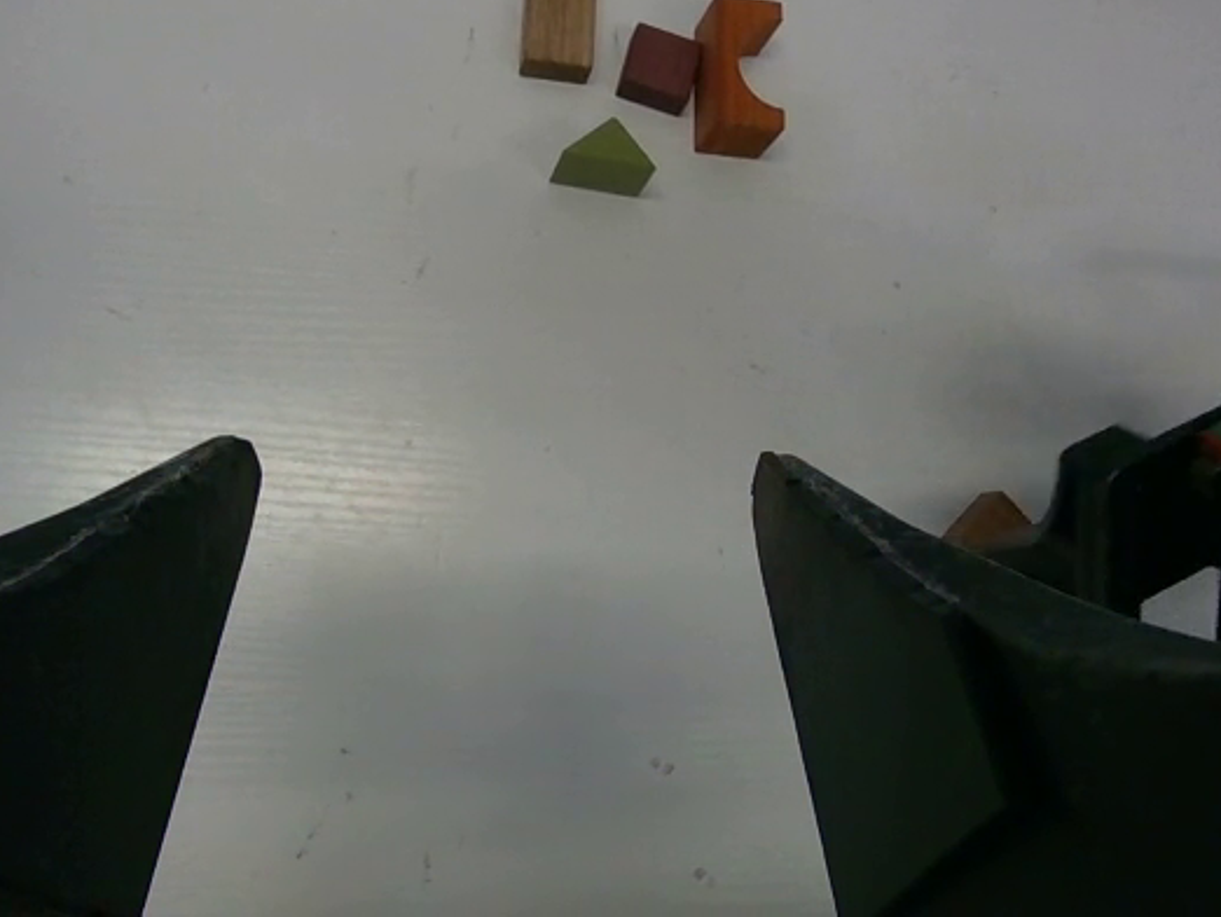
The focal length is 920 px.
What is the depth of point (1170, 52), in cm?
44.9
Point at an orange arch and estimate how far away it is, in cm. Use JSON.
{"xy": [735, 76], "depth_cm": 37.6}
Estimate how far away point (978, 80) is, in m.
0.428
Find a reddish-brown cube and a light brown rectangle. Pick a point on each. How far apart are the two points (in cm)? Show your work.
Reddish-brown cube: at (658, 69), depth ≈ 38.6 cm
Light brown rectangle: at (557, 10), depth ≈ 38.4 cm
Gap across the image ≈ 4.9 cm
Depth gap = 38.6 − 38.4 = 0.2 cm
Straight-line distance = √(gap across the image² + depth gap²) = √(4.9² + 0.2²) = 4.9 cm
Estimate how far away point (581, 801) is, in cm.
33.7
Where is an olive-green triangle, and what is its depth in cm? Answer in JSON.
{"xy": [602, 160], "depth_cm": 36.0}
